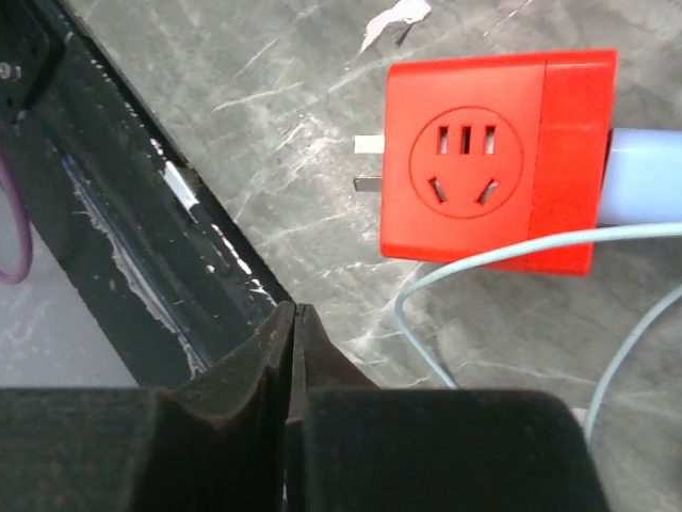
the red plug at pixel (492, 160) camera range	12.8cm
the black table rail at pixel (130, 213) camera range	26.5cm
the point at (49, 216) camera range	29.0cm
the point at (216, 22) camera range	22.5cm
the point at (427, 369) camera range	21.0cm
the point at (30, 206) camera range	29.6cm
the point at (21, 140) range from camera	29.0cm
